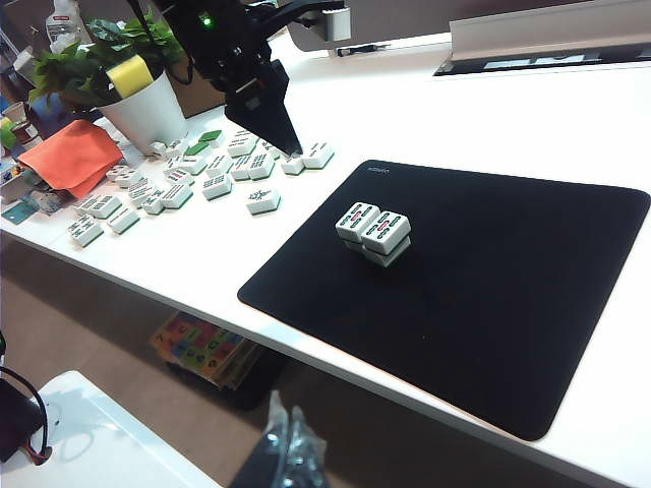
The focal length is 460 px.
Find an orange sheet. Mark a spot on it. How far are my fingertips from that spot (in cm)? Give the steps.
Where the fingertips would meet: at (288, 422), depth ≈ 9.6 cm
Orange sheet: at (71, 157), depth ≈ 92.8 cm
Ahead = object depth - fingertip depth = 92.8 - 9.6 = 83.2 cm
Right of the fingertips ≈ -51.0 cm
Down from the fingertips ≈ -20.8 cm
Total distance = √(ahead² + right² + down²) = √(83.2² + (-51.0)² + (-20.8)²) = 99.8 cm
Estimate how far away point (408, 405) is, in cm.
39.9
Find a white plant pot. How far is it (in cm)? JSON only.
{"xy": [155, 111], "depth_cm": 92.0}
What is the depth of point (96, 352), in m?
1.772
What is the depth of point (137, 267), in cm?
68.8
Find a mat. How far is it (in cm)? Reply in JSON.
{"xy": [478, 305], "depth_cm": 42.6}
